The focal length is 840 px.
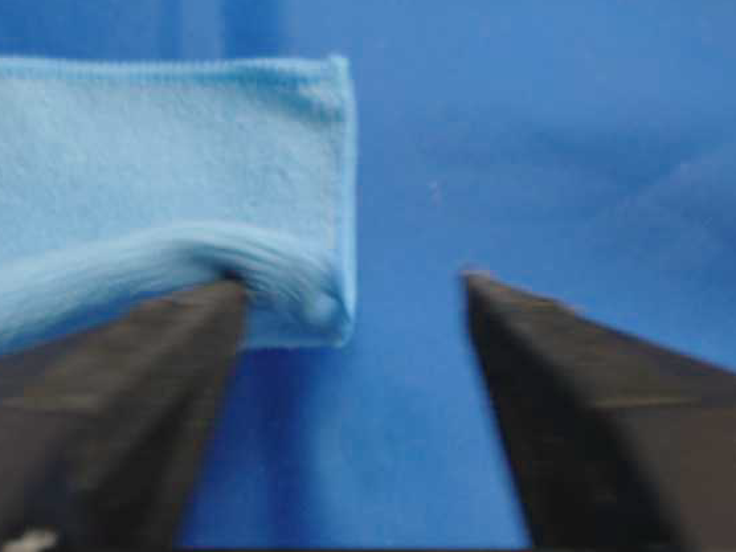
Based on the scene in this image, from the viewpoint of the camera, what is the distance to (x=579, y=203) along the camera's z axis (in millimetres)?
255

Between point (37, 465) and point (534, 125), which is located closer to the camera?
point (37, 465)

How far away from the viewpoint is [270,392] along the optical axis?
22.3 centimetres

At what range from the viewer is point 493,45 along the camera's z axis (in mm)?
270

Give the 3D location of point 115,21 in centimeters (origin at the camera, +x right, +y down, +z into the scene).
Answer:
(-7.6, -7.7, 25.0)

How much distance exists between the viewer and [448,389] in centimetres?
23.0

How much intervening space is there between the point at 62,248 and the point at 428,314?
9.9 cm

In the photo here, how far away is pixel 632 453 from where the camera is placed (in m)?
0.089

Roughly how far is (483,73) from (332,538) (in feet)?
0.483

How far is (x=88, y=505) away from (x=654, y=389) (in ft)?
0.221

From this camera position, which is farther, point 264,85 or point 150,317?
point 264,85

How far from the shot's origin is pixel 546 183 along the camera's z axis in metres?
0.256

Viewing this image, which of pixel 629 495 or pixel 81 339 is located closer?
pixel 629 495

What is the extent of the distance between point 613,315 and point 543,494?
5.02 inches

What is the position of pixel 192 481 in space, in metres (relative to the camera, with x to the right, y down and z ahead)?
(-0.029, 0.034, 0.138)

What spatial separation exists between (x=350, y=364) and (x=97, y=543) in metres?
0.129

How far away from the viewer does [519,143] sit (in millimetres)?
259

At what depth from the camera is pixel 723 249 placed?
25.6cm

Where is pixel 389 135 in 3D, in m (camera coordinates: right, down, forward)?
(0.007, -0.042, 0.253)

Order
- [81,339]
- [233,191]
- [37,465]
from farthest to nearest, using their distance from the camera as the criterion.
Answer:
[233,191], [81,339], [37,465]

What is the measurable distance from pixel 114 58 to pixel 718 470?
20.8cm

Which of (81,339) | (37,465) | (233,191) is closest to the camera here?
(37,465)

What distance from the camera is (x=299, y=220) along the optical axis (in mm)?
225
